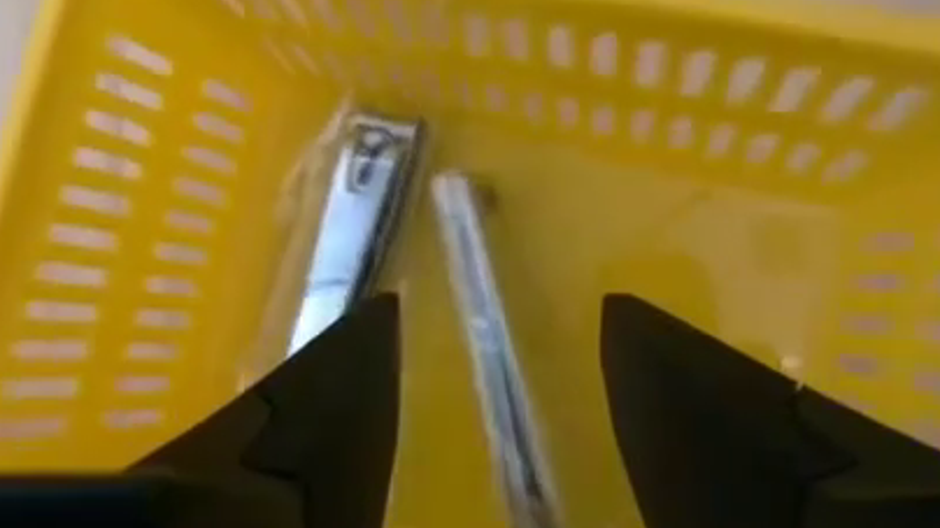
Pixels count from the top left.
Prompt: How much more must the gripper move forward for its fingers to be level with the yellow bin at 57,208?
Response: 2.5 centimeters

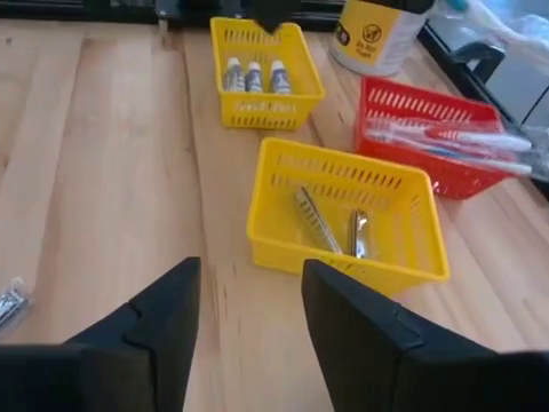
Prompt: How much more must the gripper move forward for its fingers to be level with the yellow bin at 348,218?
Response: 23.8 centimeters

